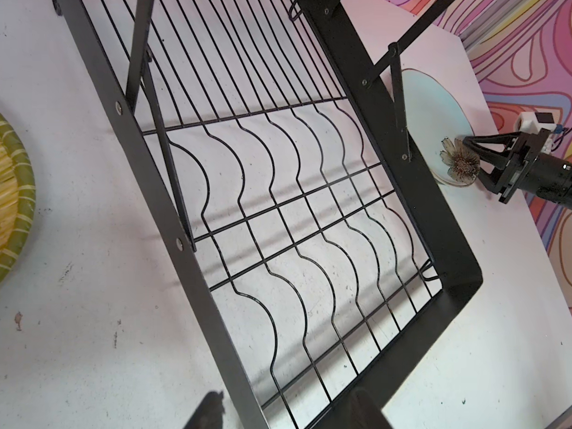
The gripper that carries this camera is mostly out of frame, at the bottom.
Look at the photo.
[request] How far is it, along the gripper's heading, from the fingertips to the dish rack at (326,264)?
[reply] 0.203m
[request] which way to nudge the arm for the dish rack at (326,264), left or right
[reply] right
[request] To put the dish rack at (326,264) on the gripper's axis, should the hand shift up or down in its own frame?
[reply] down
